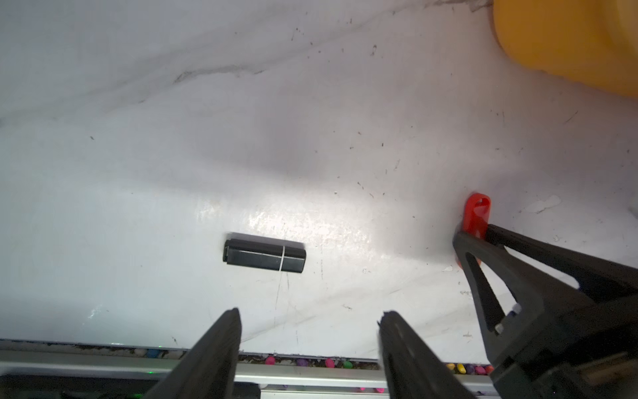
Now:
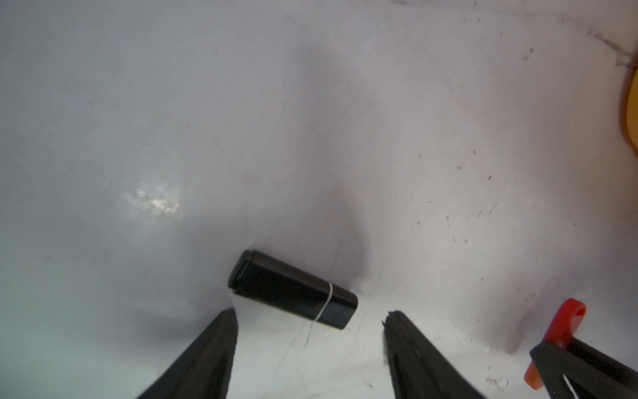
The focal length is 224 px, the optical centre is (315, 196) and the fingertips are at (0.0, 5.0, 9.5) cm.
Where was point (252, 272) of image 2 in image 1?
[231, 251]
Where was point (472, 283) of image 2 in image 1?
[406, 222]
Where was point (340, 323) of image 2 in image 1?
[298, 269]
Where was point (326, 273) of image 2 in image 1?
[282, 240]
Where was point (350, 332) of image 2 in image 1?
[316, 274]
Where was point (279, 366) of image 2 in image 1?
[276, 302]
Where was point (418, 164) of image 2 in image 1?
[317, 157]
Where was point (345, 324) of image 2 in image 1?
[302, 269]
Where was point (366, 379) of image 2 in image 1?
[343, 304]
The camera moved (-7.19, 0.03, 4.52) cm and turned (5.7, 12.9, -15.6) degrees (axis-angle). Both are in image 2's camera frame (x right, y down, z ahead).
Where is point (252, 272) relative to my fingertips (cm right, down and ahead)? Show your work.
Same point in image 1: (231, 251)
Lens distortion: small
Without the rotation = (231, 251) rotated by (-5.7, -12.9, 15.6) degrees = (146, 248)
Parallax in x = 146 - 252 = -106 px
Pixels from centre = 146 - 315 = -169 px
Depth = (focal length * move right - pixels from centre * move ahead) / parallax = (224 * (-7.19) - (-169) * 4.52) / (-106) = (-1610.56 - (-763.88)) / (-106) = -846.68 / (-106) = 8.0 cm
Right of the camera: about -2.3 cm
Down from the camera: about 2.5 cm
Offset = (right, down, depth) - fingertips = (-2.3, 2.5, 8.0) - (0.0, 5.0, 9.5) = (-2.3, -2.5, -1.5) cm
Between the fingers? no
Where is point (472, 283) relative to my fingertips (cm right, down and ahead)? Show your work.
Same point in image 1: (406, 222)
Lens distortion: small
Without the rotation = (406, 222) rotated by (-5.7, -12.9, 15.6) degrees = (340, 259)
Parallax in x = 340 - 472 = -132 px
Pixels from centre = 340 - 315 = 25 px
Depth = (focal length * move right - pixels from centre * move ahead) / parallax = (224 * (-7.19) - 25 * 4.52) / (-132) = (-1610.56 - 113) / (-132) = -1723.56 / (-132) = 13.1 cm
Right of the camera: about 9.3 cm
Down from the camera: about 4.7 cm
Offset = (right, down, depth) - fingertips = (9.3, 4.7, 13.1) - (0.0, 5.0, 9.5) = (9.3, -0.3, 3.6) cm
Between the fingers? no
